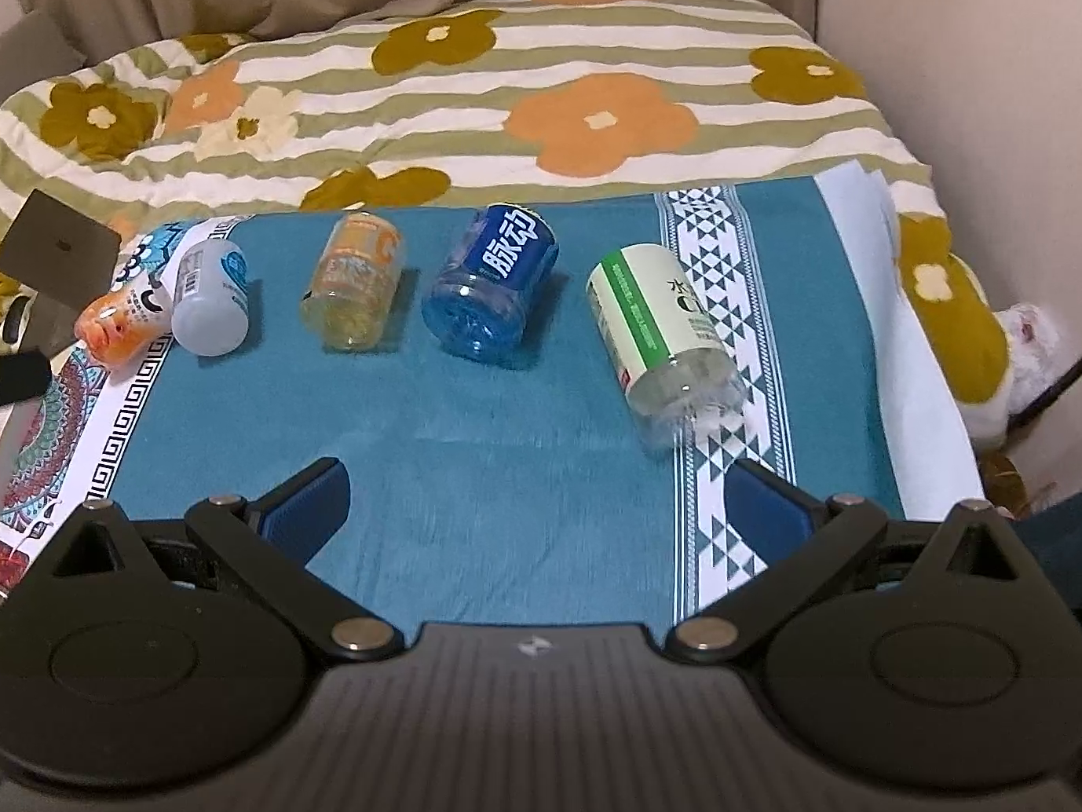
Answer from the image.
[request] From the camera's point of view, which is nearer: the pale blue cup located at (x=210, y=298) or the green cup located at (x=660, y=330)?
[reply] green cup
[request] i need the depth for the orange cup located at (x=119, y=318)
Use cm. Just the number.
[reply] 37.9
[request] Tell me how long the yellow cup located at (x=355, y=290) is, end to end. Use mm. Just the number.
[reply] 97
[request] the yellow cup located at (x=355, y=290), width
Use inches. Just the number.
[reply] 2.2
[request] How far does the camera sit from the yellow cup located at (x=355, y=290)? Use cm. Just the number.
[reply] 35.8
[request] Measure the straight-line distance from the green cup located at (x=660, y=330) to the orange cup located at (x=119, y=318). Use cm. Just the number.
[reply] 40.0
